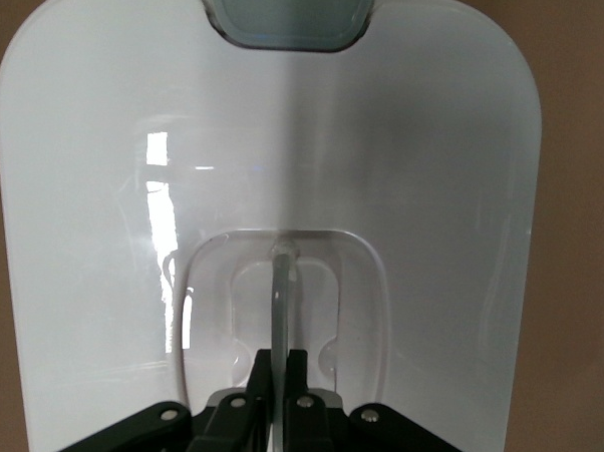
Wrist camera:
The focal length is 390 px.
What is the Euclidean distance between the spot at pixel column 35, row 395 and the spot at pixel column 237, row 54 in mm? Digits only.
193
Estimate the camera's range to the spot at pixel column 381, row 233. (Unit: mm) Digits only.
205
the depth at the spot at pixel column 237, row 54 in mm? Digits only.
182
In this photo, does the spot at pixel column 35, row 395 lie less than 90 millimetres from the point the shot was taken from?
no
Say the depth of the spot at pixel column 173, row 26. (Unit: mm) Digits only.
179
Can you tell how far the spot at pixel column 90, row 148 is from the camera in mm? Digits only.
187
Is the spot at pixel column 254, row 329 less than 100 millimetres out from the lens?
no
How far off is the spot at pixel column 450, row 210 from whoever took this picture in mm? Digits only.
206
